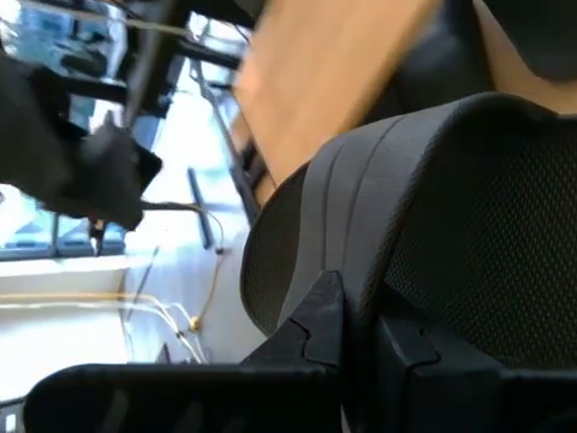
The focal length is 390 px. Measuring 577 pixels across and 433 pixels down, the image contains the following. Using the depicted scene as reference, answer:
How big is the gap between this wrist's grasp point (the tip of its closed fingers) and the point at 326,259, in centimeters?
1.1

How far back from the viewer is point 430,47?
0.375 m

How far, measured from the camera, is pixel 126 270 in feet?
17.016

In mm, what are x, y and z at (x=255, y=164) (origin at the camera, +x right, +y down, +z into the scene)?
(-59, -96, 720)

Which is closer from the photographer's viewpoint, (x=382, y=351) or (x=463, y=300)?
(x=382, y=351)

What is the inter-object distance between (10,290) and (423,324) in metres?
5.675

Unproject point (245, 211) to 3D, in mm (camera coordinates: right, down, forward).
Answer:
(-79, -10, 740)

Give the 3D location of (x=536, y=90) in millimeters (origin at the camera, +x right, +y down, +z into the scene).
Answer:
(216, -109, 323)

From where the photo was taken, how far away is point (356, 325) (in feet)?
0.282

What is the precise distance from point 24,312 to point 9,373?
27.15 inches

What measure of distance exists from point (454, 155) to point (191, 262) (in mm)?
3364

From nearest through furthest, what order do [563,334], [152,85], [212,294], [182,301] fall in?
[563,334] → [152,85] → [212,294] → [182,301]

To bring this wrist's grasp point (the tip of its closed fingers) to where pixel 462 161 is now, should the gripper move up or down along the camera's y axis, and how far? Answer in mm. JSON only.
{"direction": "up", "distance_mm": 37}

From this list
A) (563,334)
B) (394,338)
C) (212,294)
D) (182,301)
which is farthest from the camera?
(182,301)

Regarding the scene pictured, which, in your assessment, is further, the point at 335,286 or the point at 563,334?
the point at 563,334

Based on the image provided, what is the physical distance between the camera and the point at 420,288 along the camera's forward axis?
0.130 m

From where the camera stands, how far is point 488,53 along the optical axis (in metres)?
0.359

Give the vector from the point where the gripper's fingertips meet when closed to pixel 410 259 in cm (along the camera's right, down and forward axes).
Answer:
(2.5, -0.6, 2.2)

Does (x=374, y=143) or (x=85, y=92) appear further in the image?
(x=85, y=92)

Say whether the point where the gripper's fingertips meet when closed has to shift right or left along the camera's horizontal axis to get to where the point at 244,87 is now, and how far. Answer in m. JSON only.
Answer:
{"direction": "left", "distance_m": 0.068}

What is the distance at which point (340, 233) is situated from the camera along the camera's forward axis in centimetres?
10.6

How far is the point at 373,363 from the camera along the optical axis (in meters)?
0.078

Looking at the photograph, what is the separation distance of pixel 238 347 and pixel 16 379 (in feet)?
11.035

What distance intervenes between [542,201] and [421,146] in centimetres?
5.8

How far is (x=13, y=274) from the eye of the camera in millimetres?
4655

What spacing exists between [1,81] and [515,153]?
0.206 metres

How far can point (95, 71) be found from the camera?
235.1 centimetres
